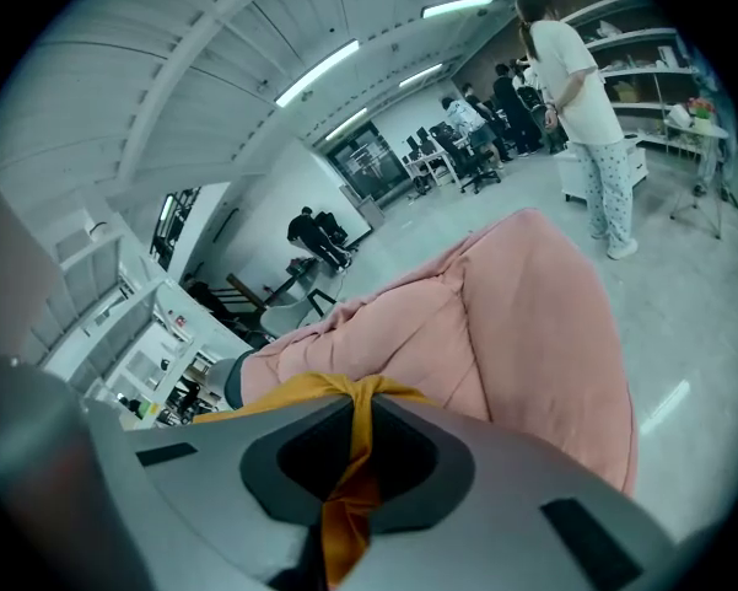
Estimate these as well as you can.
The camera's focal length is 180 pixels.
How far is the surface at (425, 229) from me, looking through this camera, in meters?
2.665 meters from the camera.
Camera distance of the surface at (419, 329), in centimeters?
About 21.0 centimeters.
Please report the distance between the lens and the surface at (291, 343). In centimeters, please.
Roughly 35.9 centimeters.
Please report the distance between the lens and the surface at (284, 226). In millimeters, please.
4059 millimeters or so.
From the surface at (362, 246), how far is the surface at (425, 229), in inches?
That's roughly 65.9 inches.
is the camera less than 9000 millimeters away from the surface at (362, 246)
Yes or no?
yes
